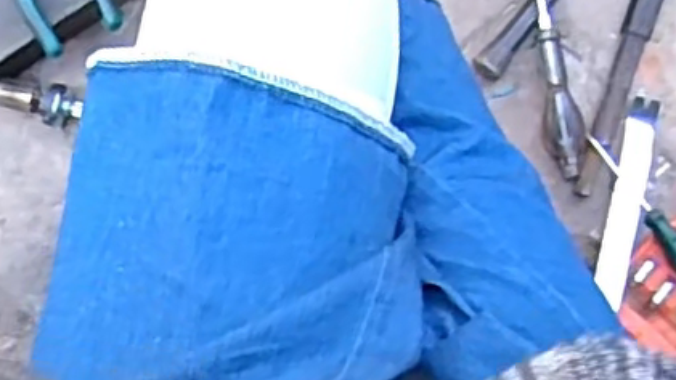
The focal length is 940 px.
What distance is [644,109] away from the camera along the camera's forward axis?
72.7 cm

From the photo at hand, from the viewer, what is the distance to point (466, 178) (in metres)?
0.48

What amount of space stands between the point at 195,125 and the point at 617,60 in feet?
1.44

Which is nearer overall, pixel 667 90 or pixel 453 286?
pixel 453 286

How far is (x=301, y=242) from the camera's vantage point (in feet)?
1.32

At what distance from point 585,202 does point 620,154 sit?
0.153 feet

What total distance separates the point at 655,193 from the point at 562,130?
0.09 m

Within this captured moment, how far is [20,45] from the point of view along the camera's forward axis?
68.6 cm

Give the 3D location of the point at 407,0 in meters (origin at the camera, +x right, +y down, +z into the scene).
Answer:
(0.040, -0.107, 0.532)

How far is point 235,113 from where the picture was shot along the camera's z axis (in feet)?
1.31

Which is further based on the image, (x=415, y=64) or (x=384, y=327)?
(x=415, y=64)

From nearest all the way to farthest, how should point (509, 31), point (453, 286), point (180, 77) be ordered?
point (180, 77), point (453, 286), point (509, 31)

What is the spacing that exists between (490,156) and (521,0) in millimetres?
273

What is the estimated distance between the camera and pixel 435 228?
46.6 cm

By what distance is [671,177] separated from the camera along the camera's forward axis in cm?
72.8

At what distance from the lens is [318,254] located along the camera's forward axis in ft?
1.33

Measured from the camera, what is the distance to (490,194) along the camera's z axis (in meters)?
0.47

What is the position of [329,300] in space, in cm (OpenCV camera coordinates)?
(-0.3, 4.7, 40.1)

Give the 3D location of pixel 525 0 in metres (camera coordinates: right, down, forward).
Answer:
(0.148, -0.148, 0.729)

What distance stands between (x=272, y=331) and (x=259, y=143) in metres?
0.08

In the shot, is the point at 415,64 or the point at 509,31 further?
the point at 509,31

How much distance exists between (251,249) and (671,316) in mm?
436

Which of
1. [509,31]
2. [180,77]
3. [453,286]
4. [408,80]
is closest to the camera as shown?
[180,77]
